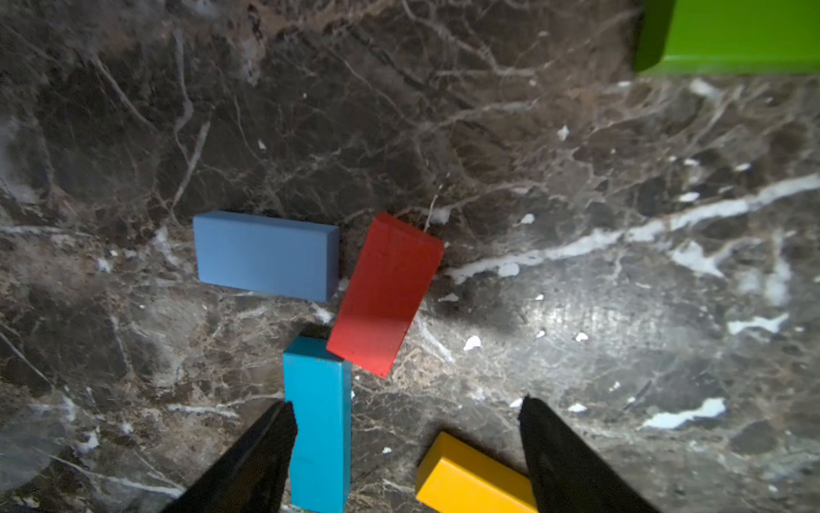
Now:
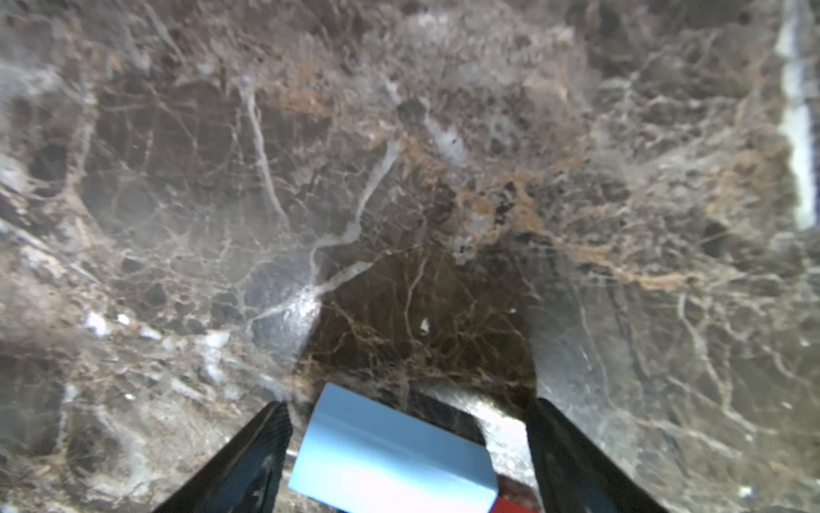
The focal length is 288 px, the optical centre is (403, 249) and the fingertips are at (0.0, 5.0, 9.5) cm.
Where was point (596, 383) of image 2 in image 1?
[391, 113]
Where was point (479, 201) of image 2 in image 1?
[240, 31]
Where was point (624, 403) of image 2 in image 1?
[419, 116]
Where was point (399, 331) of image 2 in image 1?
[249, 159]
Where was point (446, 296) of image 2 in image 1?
[260, 113]
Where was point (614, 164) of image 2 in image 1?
out of view
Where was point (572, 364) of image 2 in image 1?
[367, 109]
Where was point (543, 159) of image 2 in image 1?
out of view
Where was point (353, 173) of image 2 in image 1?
[168, 68]
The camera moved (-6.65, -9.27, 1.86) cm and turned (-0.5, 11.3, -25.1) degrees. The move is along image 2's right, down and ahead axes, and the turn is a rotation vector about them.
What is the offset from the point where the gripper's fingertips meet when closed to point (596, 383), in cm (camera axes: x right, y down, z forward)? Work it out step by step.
Same point in image 1: (391, 113)
Lens distortion: small
Corrected for the turn = (391, 113) rotated by (0.5, -11.3, 25.1) degrees = (396, 105)
Disparity in y = 105 - 383 = -278 px
Pixels from centre = 105 - 249 = -144 px
Depth = (focal length * move down - pixels from centre * move ahead) / disparity = (288 * (-9.27) - (-144) * 1.86) / (-278) = (-2669.76 - (-267.84)) / (-278) = -2401.92 / (-278) = 8.6 cm
Right of the camera: about 5.8 cm
Down from the camera: about 3.8 cm
From the fingertips = (right, down, depth) - fingertips = (5.8, 3.8, 8.6) - (0.0, 5.0, 9.5) = (5.8, -1.2, -0.9) cm
Between the fingers? no
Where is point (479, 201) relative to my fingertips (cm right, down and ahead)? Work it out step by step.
Same point in image 1: (240, 31)
Lens distortion: small
Corrected for the turn = (240, 31) rotated by (0.5, -11.3, 25.1) degrees = (284, -63)
Disparity in y = -63 - 201 = -264 px
Pixels from centre = -63 - 249 = -312 px
Depth = (focal length * move down - pixels from centre * move ahead) / disparity = (288 * (-9.27) - (-312) * 1.86) / (-264) = (-2669.76 - (-580.32)) / (-264) = -2089.44 / (-264) = 7.9 cm
Right of the camera = (x - centre x) * depth / focal length = (479 - 403) * 7.9 / 288 = 2.1 cm
Down from the camera = (y - centre y) * depth / focal length = (201 - 249) * 7.9 / 288 = -1.3 cm
From the fingertips = (right, down, depth) - fingertips = (2.1, -1.3, 7.9) - (0.0, 5.0, 9.5) = (2.1, -6.3, -1.6) cm
Between the fingers? no
